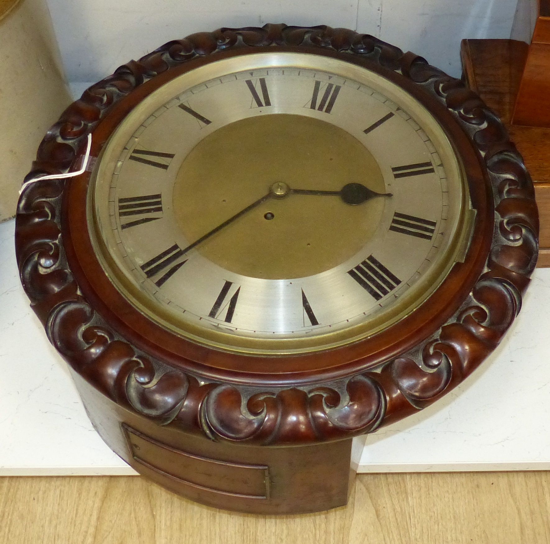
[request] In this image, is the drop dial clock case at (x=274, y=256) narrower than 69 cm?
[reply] yes
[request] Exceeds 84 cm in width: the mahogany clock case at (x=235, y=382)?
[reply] no
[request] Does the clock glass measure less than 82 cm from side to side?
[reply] yes
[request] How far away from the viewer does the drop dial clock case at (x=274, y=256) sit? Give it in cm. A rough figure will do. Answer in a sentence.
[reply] The distance from the camera to the drop dial clock case at (x=274, y=256) comes out to 102 cm.
